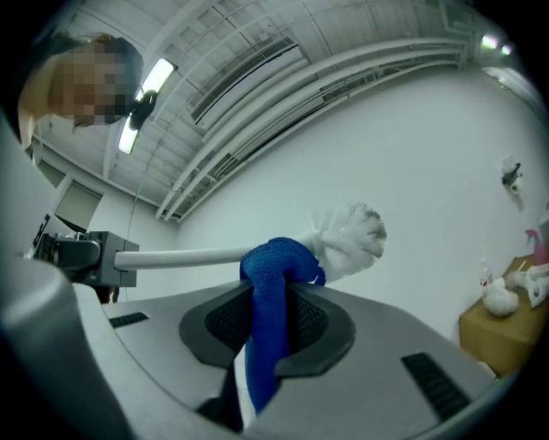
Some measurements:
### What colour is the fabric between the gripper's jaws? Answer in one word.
Blue

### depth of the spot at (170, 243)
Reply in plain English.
It's 1.99 m away.

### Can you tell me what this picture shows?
A fisheye view from a gripper shows its jaws holding a piece of fabric by a white-bristled brush, in a white room with a person leaning in at the upper left and a cardboard box of items on the right.

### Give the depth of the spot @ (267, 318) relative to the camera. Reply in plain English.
0.07 m or so.

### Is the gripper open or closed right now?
The gripper is closed around the item between its jaws.

